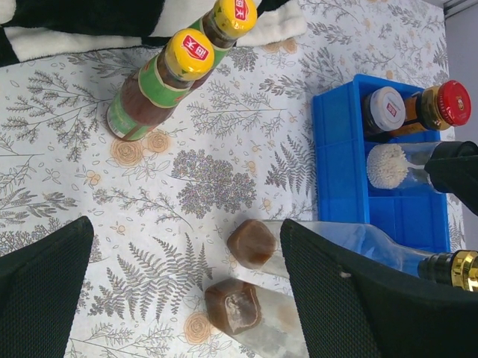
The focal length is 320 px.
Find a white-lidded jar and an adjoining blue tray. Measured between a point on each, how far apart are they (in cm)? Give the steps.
White-lidded jar: at (382, 104), depth ≈ 43.4 cm
Adjoining blue tray: at (407, 212), depth ≈ 54.8 cm
Gap in the image plane ≈ 19.3 cm
Depth gap = 54.8 - 43.4 = 11.4 cm
Straight-line distance = √(gap in the image plane² + depth gap²) = √(19.3² + 11.4²) = 22.4 cm
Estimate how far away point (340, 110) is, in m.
0.47
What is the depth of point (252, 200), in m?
0.45
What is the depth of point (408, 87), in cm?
49.2
